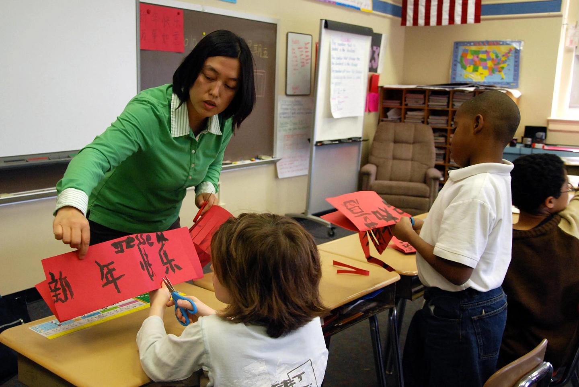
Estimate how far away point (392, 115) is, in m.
5.691
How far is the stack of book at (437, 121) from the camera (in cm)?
541.8
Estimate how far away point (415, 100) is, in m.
5.531
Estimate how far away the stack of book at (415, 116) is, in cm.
554.3
